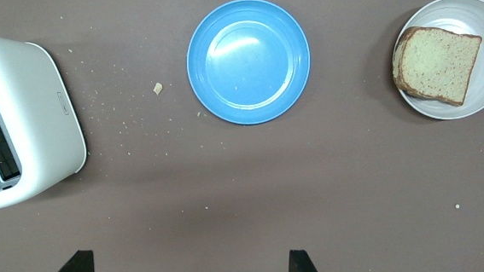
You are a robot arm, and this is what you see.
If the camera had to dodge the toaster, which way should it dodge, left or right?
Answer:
right
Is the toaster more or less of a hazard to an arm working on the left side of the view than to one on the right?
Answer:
more
